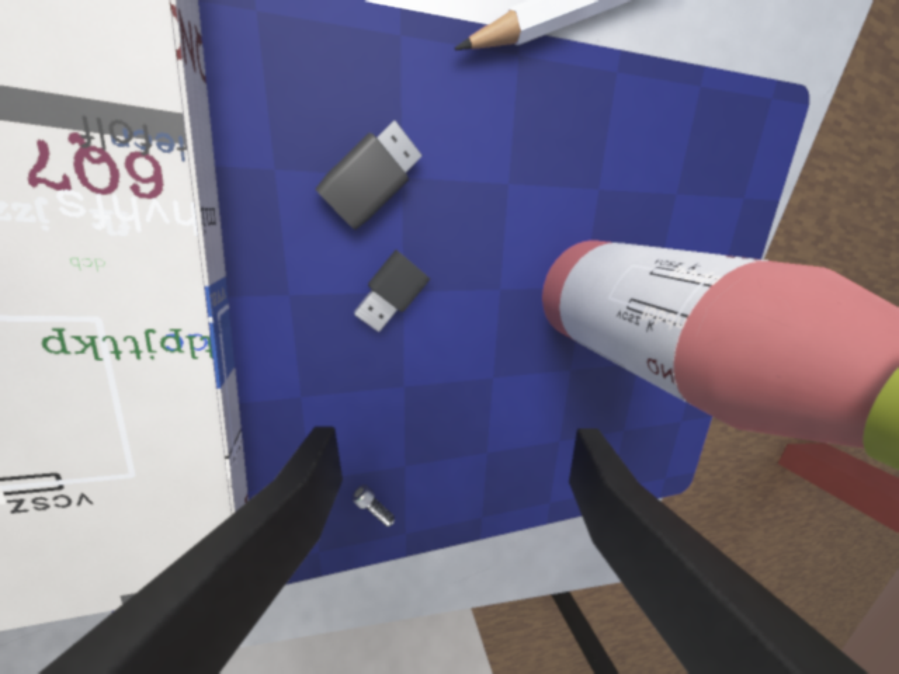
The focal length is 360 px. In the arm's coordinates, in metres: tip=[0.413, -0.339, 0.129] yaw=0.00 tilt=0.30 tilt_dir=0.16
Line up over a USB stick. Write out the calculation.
USB stick: at (391, 289)
Where the gripper would land: (413, 367)
Error right in the image: about -0.009 m
Error up in the image: about 0.038 m
Image right, in the arm's axes = (cos(yaw), sin(yaw)) = (cos(0.00), sin(0.00)) = (1.000, 0.000)
Image up, in the arm's axes = (-sin(yaw), cos(yaw)) = (0.000, 1.000)
Move = error right * image right + error up * image up = -0.009 * (1.000, 0.000) + 0.038 * (0.000, 1.000) = (-0.009, 0.038) m
Target = tip + move = (0.413, -0.339) + (-0.009, 0.038) = (0.404, -0.301) m
Length of the move = sqrt((-0.009)^2 + 0.038^2) = 0.039 m
Lined up before the move (within 0.02 m)? 0.039 >= 0.02, so no
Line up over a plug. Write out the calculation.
Plug: at (370, 174)
Where the gripper would land: (413, 367)
Error right in the image: about -0.014 m
Error up in the image: about 0.078 m
Image right, in the arm's axes = (cos(yaw), sin(yaw)) = (cos(0.00), sin(0.00)) = (1.000, 0.000)
Image up, in the arm's axes = (-sin(yaw), cos(yaw)) = (0.000, 1.000)
Move = error right * image right + error up * image up = -0.014 * (1.000, 0.000) + 0.078 * (0.000, 1.000) = (-0.014, 0.078) m
Target = tip + move = (0.413, -0.339) + (-0.014, 0.078) = (0.399, -0.261) m
Length of the move = sqrt((-0.014)^2 + 0.078^2) = 0.079 m
Lined up before the move (within 0.02 m)? 0.079 >= 0.02, so no
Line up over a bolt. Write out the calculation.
Bolt: at (372, 504)
Where the gripper would land: (413, 367)
Error right in the image: about -0.023 m
Error up in the image: about -0.066 m
Image right, in the arm's axes = (cos(yaw), sin(yaw)) = (cos(0.00), sin(0.00)) = (1.000, 0.000)
Image up, in the arm's axes = (-sin(yaw), cos(yaw)) = (0.000, 1.000)
Move = error right * image right + error up * image up = -0.023 * (1.000, 0.000) + (-0.066) * (0.000, 1.000) = (-0.023, -0.066) m
Target = tip + move = (0.413, -0.339) + (-0.023, -0.066) = (0.390, -0.405) m
Length of the move = sqrt((-0.023)^2 + (-0.066)^2) = 0.070 m
Lined up before the move (within 0.02 m)? 0.070 >= 0.02, so no
